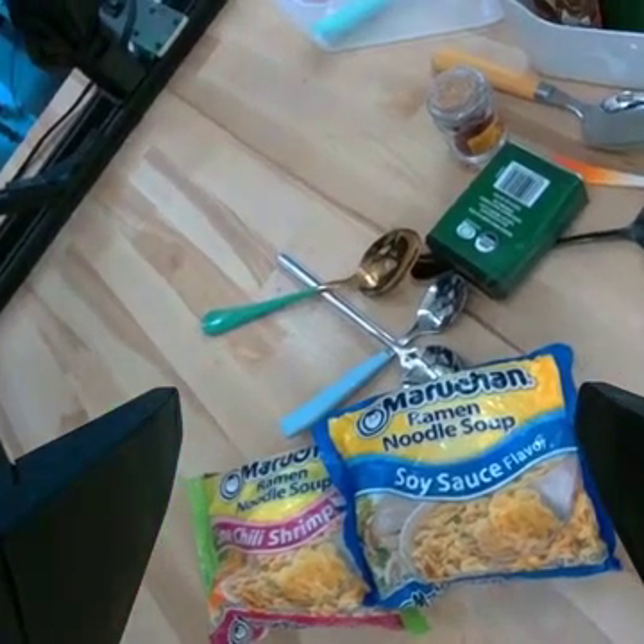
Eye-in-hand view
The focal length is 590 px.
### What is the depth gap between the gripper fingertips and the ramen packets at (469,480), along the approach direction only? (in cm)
Something like 14.7 centimetres.

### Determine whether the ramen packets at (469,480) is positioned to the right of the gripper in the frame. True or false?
true

